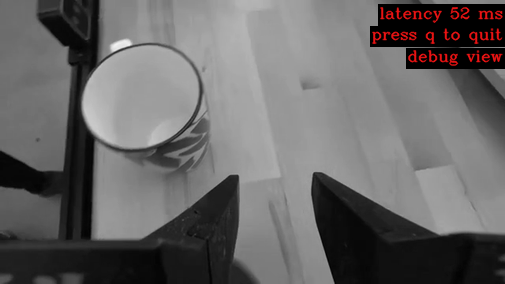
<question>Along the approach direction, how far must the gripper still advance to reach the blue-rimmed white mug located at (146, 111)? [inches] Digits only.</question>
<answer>5.7</answer>
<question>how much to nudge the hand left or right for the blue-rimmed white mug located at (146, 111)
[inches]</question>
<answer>left 4.4</answer>
